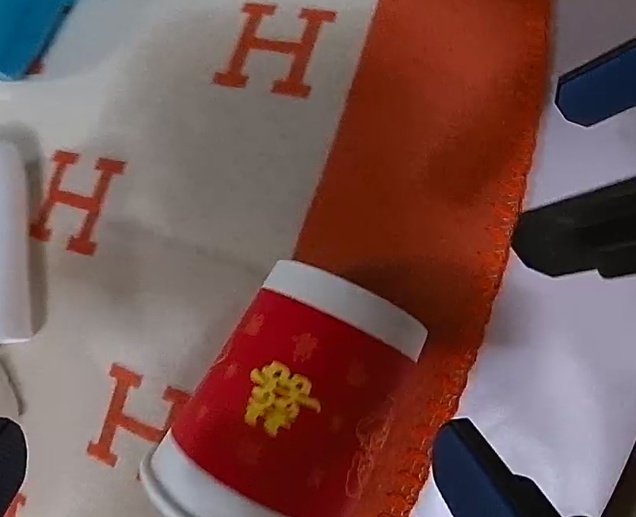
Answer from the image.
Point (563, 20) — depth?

179 mm

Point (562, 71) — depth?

176 mm

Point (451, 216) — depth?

176 mm

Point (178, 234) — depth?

192 mm

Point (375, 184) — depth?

182 mm

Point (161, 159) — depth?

197 mm

